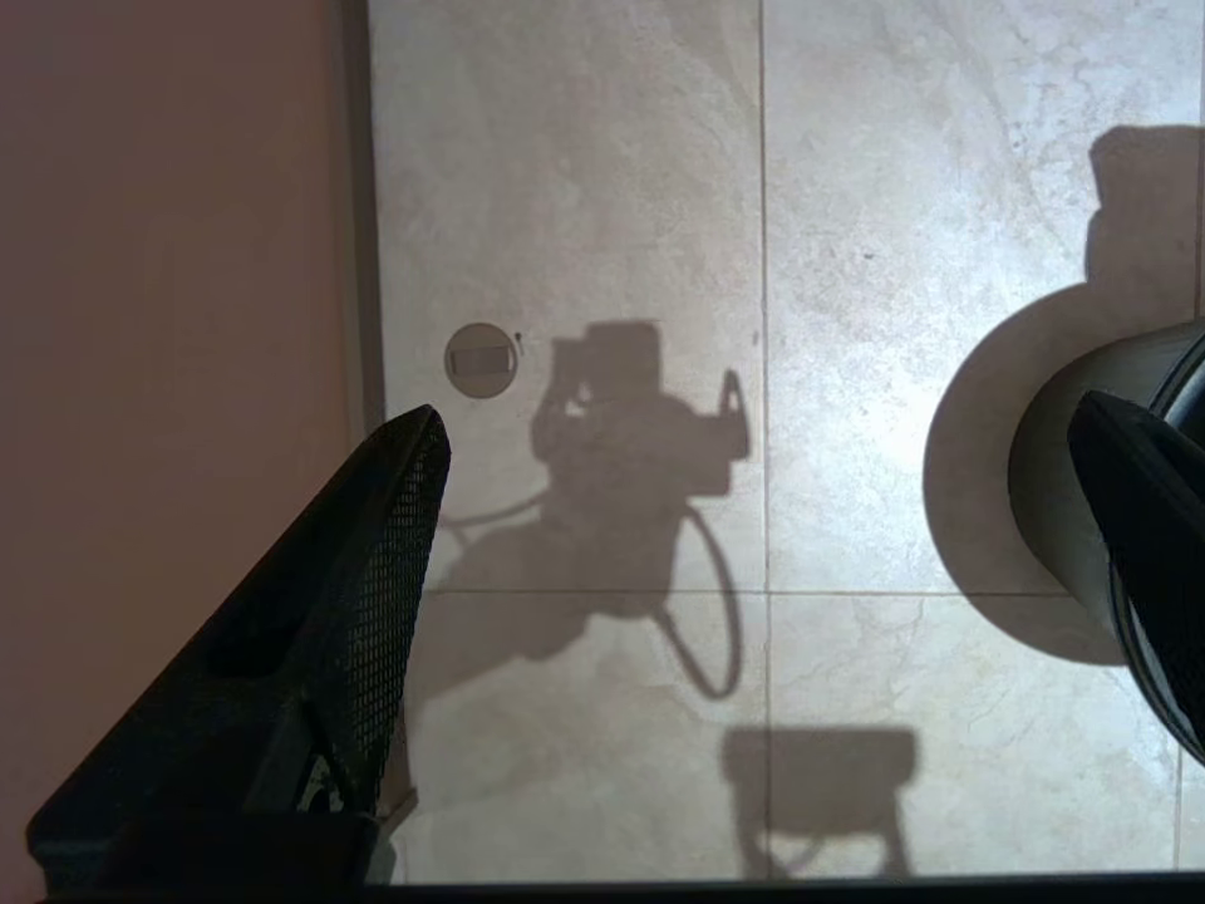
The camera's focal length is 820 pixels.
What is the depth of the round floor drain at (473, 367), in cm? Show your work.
True size: about 5.8 cm
Edges: (455, 386), (506, 334)
Apparent size = sqrt((506 - 455)^2 + (386 - 334)^2) = 73 px
Distance = focal length * true size / apparent size = 820 * 5.8 / 73 = 65.2 cm
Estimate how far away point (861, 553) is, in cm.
61.7
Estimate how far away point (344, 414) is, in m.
0.597
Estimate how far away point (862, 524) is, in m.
0.615
